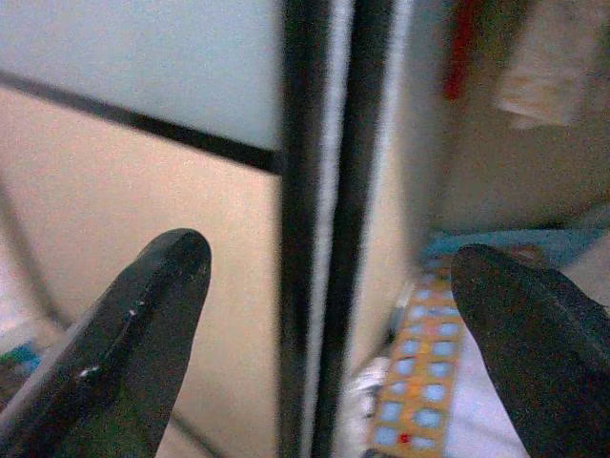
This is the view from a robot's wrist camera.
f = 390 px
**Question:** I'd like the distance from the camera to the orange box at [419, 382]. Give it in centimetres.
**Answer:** About 57.5 cm.

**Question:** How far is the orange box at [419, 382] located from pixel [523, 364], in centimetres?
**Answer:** They're about 55.4 cm apart.

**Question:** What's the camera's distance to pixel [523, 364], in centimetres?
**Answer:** Maybe 7.4 cm.

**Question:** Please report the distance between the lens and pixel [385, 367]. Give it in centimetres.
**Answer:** Close to 62.6 cm.

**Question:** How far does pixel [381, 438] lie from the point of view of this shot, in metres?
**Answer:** 0.531 m, roughly.

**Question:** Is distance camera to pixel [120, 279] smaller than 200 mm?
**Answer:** yes

